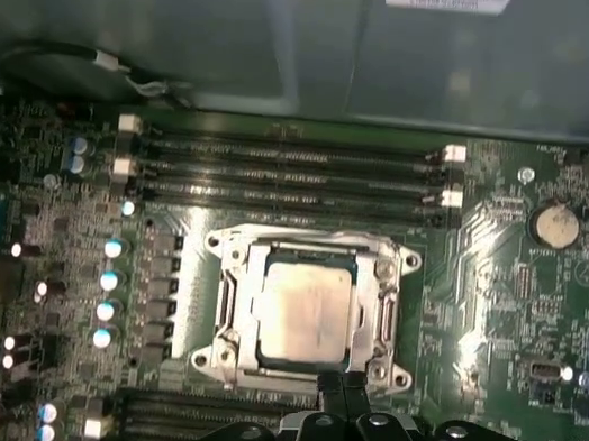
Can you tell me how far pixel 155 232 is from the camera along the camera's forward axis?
214 mm

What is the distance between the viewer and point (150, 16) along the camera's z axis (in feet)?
0.463

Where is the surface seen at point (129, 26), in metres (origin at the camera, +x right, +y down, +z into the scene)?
(-0.055, -0.065, 0.149)

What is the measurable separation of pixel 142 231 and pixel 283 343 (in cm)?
8.5

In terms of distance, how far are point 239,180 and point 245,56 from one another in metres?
0.066

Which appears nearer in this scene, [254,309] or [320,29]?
[320,29]

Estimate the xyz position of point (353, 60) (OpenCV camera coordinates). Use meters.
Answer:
(0.020, -0.054, 0.150)

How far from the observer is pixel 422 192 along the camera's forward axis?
20.7cm

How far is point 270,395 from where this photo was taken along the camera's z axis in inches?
8.14

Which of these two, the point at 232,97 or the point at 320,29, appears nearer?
the point at 320,29

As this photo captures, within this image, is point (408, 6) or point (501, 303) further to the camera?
point (501, 303)

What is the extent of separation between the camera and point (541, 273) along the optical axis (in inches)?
8.10

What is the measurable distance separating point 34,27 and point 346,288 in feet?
0.512

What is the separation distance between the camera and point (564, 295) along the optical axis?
0.672ft

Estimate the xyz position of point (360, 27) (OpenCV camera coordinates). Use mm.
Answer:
(19, -56, 128)

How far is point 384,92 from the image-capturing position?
0.578ft

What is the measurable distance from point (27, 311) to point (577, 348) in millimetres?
260

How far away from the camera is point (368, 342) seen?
0.656 ft

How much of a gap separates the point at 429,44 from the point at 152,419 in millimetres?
194

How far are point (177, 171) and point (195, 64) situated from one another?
0.056 meters

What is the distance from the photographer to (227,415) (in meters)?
0.205
